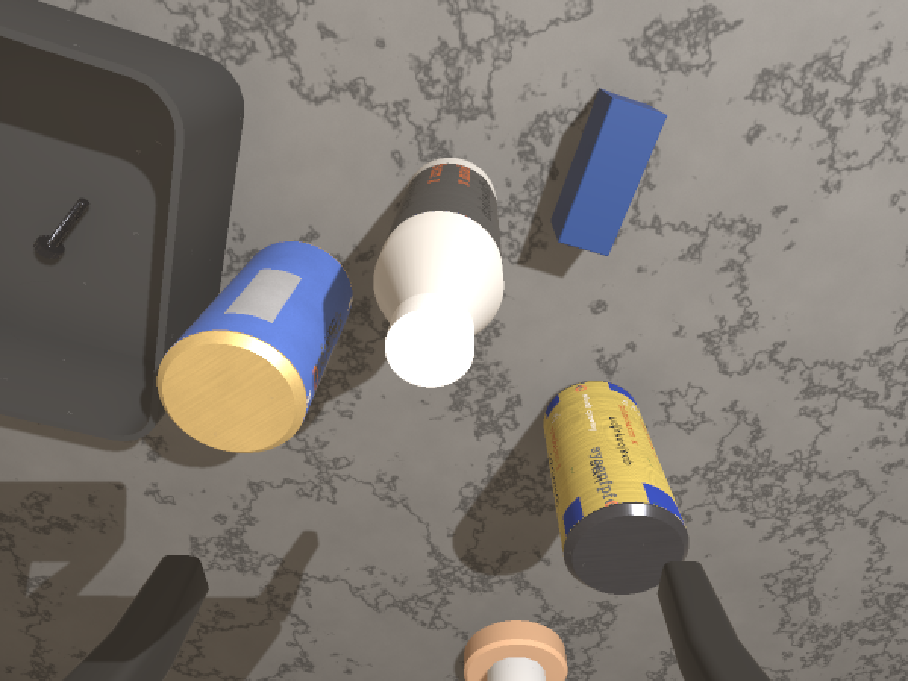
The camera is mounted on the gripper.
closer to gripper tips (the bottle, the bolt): bottle
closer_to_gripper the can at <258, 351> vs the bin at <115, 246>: can
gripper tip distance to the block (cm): 23
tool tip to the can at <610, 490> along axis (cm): 15
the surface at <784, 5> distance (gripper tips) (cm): 32
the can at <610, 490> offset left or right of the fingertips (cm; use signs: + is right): 8
